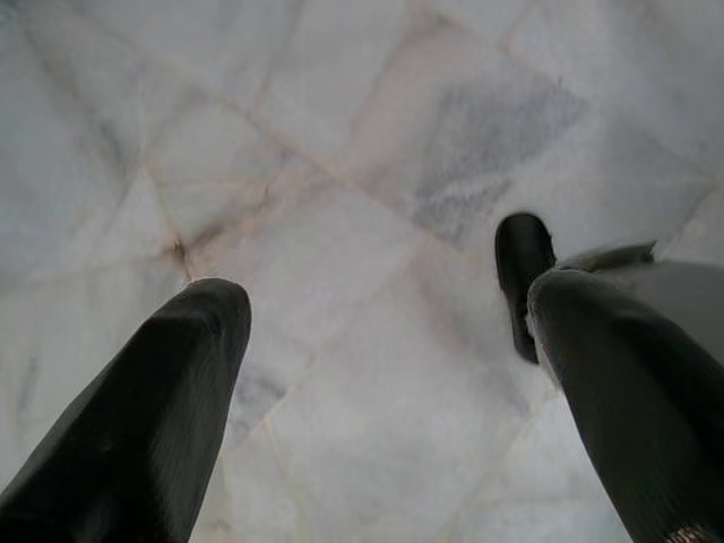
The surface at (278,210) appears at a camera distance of 63.6 centimeters.
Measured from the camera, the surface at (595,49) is 56.2 centimeters away.
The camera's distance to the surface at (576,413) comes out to 8.6 centimeters.
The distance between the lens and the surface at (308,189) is 62.8 centimeters.
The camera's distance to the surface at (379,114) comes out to 60.9 centimeters.
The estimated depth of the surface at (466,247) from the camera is 59.8 centimeters.
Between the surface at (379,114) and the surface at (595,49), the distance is 27.9 centimeters.
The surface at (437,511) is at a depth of 61.7 centimeters.
